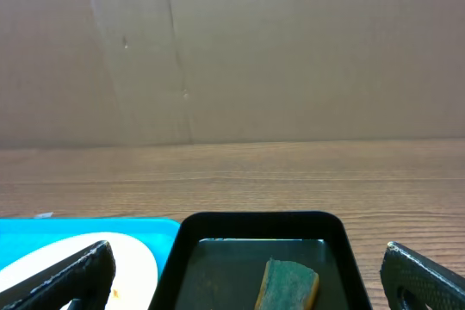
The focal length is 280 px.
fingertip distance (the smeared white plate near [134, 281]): 0.256 meters
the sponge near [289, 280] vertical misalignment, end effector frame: 0.148 meters down
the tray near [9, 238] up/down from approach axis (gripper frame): 0.192 meters down
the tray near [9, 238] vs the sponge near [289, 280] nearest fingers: the sponge
